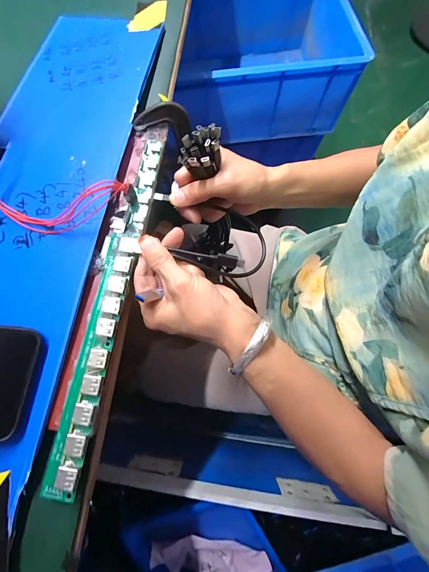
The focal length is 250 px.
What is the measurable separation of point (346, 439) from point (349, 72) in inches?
23.88

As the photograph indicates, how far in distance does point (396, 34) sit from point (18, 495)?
2.169 m

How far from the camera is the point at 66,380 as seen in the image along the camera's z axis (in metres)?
0.203

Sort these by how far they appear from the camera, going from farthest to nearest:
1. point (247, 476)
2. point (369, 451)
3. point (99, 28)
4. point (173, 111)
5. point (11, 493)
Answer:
point (247, 476) → point (99, 28) → point (173, 111) → point (369, 451) → point (11, 493)

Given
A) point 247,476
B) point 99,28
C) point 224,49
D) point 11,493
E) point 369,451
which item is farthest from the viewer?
point 224,49

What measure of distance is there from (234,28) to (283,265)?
0.653 m

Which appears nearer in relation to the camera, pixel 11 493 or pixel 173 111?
pixel 11 493

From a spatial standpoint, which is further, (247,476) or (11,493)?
(247,476)

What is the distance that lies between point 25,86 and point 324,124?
59.4cm

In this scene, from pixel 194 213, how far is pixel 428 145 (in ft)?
0.680

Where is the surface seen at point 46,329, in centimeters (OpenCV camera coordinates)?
(-13.9, 3.4, 20.5)

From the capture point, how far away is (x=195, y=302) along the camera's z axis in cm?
19.4

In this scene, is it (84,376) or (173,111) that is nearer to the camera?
(84,376)

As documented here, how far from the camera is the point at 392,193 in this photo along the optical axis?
0.239 metres

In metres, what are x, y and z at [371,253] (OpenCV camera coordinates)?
(0.160, -0.035, 0.263)

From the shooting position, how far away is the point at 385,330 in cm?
24.3

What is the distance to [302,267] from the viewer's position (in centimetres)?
39.7

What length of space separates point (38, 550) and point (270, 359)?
0.680 ft

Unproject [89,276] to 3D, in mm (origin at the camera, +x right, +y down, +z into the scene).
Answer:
(-112, -10, 217)

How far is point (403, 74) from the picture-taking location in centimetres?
130.0

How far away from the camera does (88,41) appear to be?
11.01 inches

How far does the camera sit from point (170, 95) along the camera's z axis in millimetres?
289

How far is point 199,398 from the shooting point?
1.627ft
